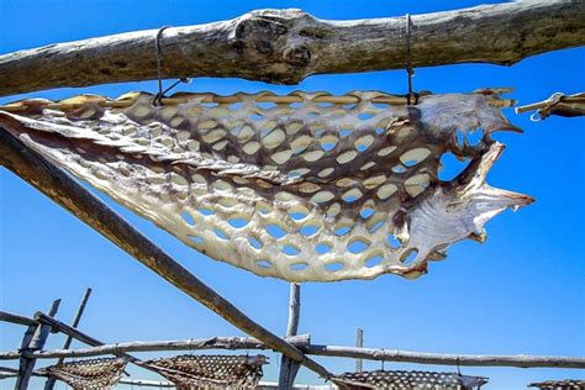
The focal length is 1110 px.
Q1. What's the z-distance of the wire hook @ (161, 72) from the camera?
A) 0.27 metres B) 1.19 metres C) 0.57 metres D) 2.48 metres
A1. D

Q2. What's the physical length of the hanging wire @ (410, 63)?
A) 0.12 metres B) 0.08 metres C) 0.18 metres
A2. C

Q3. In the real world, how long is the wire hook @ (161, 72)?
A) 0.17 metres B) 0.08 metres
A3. A

